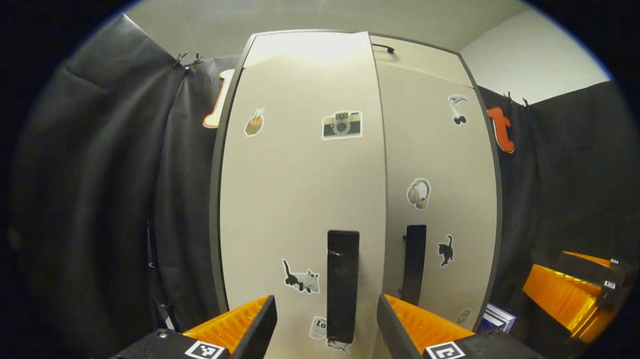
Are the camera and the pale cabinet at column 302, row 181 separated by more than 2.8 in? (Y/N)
Y.

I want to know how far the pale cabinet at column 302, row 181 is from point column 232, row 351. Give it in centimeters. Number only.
14.4

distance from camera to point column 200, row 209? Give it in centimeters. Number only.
63.5

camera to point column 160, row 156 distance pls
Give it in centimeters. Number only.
62.0

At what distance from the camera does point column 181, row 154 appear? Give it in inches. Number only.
26.1

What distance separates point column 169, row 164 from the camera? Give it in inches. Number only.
24.9

